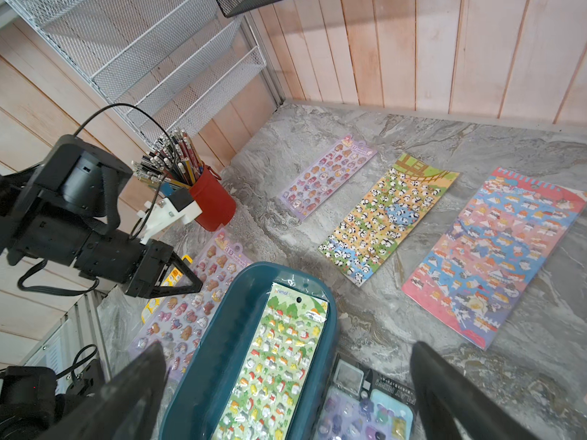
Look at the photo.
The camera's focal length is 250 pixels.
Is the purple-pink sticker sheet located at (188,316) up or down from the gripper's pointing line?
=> down
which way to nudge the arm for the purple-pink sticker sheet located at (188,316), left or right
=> left
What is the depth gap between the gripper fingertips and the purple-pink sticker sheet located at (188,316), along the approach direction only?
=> 26.5 centimeters
